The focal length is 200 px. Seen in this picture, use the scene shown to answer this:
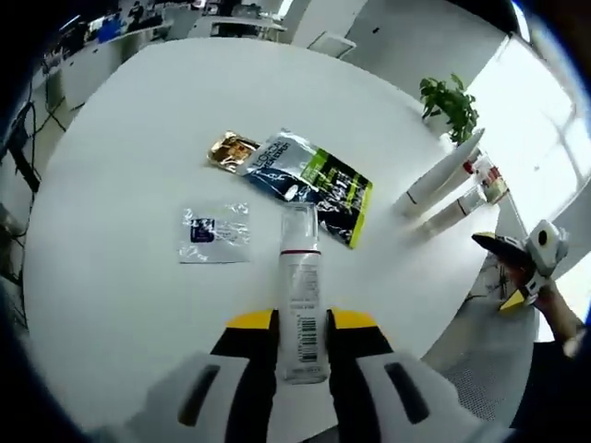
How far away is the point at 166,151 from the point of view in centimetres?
18.6

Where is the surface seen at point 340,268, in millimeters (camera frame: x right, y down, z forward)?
(43, 49, 197)

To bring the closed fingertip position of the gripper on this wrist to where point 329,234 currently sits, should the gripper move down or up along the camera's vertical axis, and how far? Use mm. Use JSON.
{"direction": "up", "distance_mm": 36}

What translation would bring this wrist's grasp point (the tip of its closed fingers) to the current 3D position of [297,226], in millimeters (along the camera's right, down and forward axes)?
(2, -47, 3)

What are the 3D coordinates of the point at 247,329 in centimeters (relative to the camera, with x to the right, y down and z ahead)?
(-2.6, 5.4, 8.5)

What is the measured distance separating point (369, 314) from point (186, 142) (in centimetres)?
29.5

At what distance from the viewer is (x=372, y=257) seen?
8.61 inches

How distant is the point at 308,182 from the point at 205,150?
0.133 metres

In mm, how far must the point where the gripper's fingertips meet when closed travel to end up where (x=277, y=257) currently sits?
59

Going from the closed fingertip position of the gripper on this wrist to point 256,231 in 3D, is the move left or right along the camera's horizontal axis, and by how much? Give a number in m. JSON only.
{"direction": "left", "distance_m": 0.039}

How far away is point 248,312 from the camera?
0.147 metres

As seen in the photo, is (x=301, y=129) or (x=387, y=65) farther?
(x=387, y=65)

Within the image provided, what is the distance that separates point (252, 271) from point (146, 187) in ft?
0.477

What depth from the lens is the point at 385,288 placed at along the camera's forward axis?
20.4cm

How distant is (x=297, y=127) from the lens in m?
0.288

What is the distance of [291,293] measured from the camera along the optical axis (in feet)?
0.340

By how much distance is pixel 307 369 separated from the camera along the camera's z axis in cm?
8.8

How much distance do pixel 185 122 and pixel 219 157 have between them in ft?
0.320

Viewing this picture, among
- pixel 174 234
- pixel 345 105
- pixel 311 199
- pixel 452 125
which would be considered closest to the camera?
pixel 174 234

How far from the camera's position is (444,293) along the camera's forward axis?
0.788 ft

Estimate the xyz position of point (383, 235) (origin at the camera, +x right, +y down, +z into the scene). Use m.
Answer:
(0.112, 0.019, 0.242)

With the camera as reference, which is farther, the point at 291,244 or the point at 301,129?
the point at 301,129

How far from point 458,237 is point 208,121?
542 millimetres

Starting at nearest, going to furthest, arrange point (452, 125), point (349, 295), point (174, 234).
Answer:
point (174, 234) < point (349, 295) < point (452, 125)

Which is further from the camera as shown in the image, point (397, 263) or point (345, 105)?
point (345, 105)

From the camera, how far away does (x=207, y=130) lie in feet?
0.730

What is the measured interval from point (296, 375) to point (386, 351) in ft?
0.185
